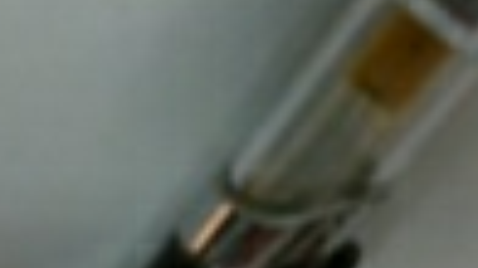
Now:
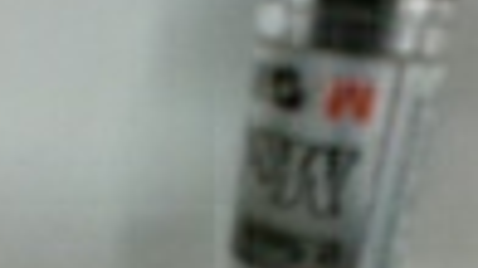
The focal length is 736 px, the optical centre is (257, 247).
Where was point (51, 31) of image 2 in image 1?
out of view
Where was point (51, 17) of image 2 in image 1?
out of view
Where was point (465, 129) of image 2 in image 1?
out of view
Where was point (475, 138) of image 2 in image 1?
out of view
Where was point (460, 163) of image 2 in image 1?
out of view
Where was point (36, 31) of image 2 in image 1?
out of view
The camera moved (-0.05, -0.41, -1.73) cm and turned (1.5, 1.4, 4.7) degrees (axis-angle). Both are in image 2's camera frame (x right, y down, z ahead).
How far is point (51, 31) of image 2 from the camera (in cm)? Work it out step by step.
Same point in image 1: out of view, so can't triangulate
Depth ≈ 7.3 cm
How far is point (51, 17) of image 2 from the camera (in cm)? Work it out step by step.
Same point in image 1: out of view, so can't triangulate
Depth ≈ 7.3 cm
